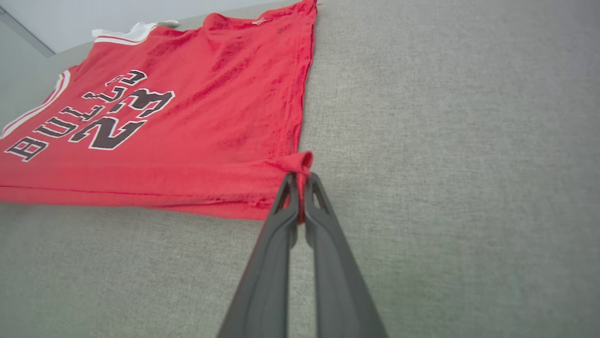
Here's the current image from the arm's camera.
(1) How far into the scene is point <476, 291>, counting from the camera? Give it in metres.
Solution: Roughly 0.122 m.
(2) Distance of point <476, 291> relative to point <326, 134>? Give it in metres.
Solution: I'd say 0.136 m.
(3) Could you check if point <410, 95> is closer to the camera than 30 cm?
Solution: yes
